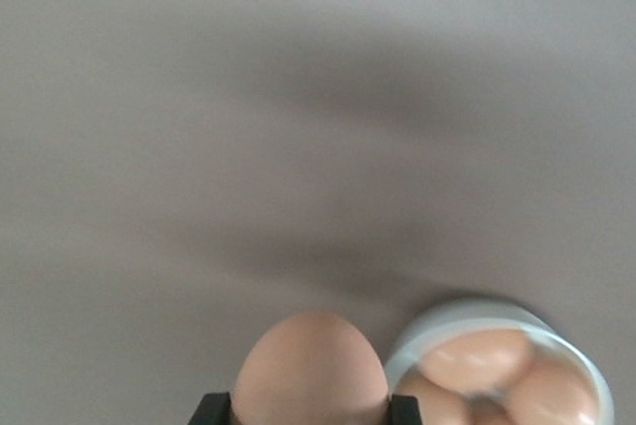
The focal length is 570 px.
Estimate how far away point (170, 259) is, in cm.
32.2
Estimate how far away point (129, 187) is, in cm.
30.8
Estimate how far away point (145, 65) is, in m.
0.28
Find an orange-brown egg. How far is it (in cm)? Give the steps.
Location: (481, 362)
Endpoints: (425, 375), (533, 350)
Span in the image = sqrt((533 - 425)^2 + (375 - 350)^2) = 111 px
Real span: about 5.8 cm
Distance from the camera = focal length * real span / span in the image = 570 * 5.8 / 111 = 29.8 cm
